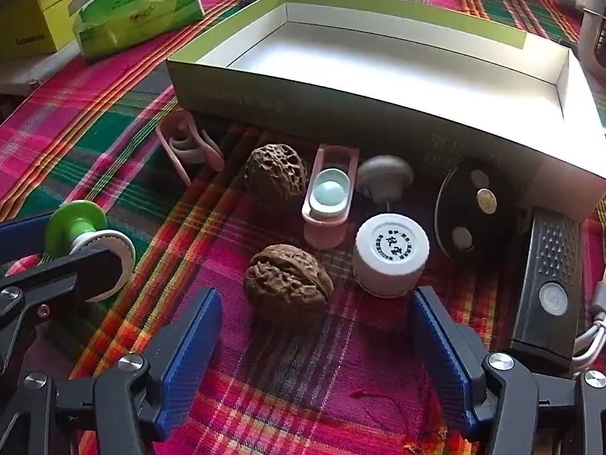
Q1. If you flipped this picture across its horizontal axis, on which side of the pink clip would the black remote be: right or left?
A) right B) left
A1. A)

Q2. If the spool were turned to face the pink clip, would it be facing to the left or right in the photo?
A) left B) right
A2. B)

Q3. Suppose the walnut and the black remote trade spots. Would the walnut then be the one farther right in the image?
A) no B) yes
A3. B)

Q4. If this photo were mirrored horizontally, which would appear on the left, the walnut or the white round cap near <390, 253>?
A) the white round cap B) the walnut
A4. A)

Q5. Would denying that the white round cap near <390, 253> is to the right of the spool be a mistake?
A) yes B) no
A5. A)

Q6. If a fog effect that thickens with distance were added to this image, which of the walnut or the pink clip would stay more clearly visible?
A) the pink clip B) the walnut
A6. B)

